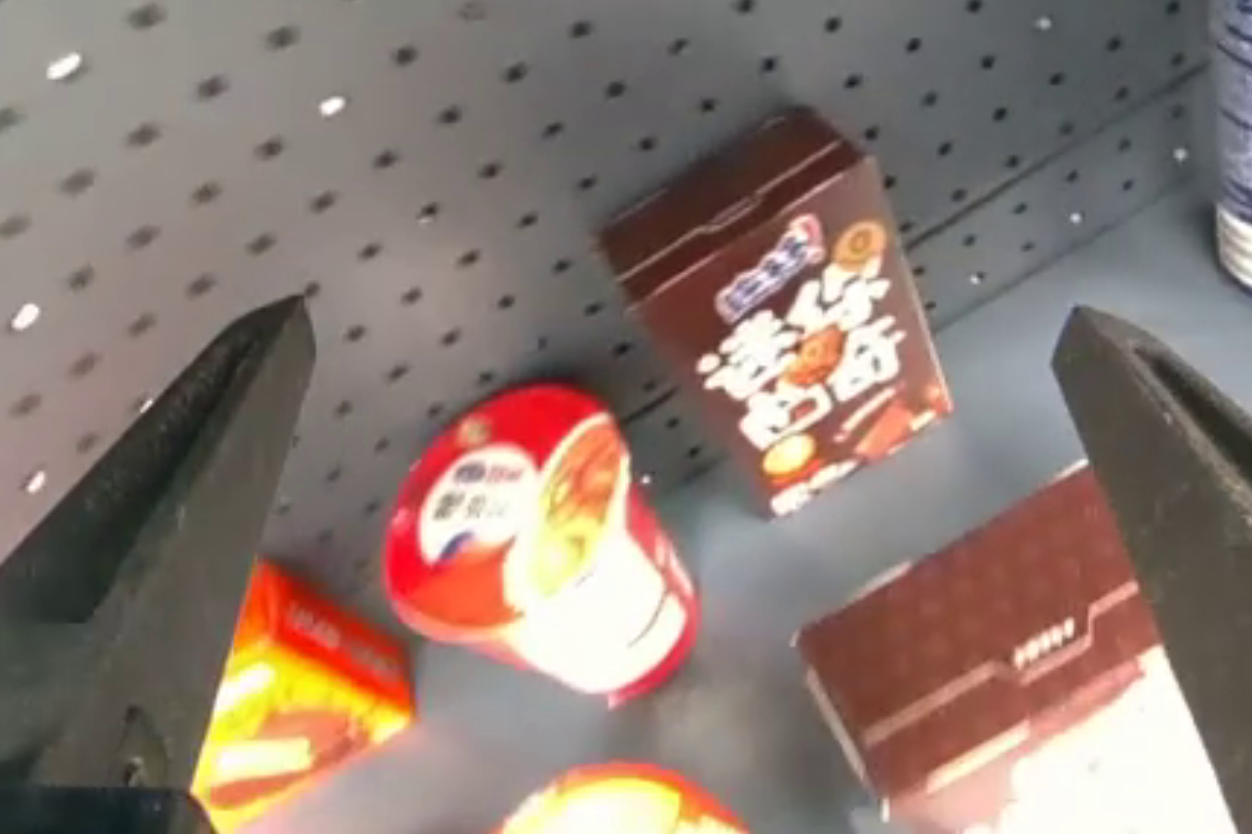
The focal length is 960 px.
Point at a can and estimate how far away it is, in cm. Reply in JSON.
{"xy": [533, 563], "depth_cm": 32.9}
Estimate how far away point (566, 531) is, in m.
0.333
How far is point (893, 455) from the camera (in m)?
0.411
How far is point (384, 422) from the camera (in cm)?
38.5
